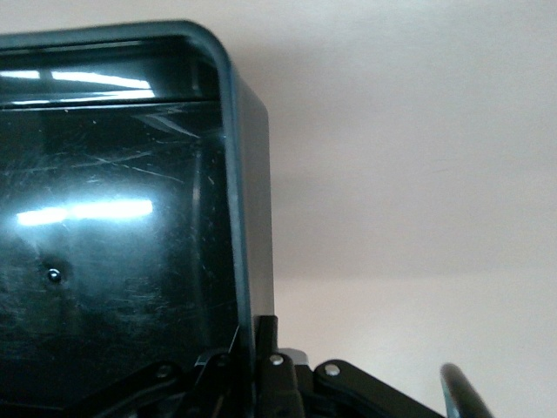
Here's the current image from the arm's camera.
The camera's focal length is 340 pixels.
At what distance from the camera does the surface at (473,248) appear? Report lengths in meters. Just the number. 0.368
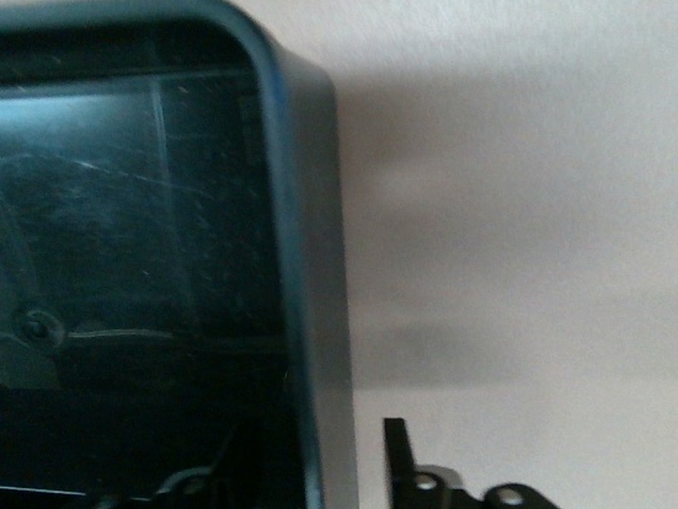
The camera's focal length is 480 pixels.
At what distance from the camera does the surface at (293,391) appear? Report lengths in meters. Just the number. 0.209
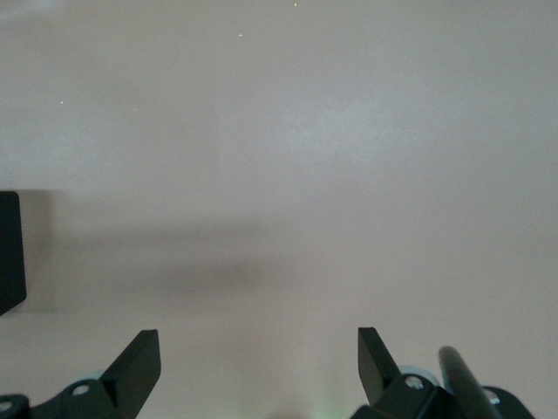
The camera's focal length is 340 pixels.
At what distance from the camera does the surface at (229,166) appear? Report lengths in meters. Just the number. 0.648
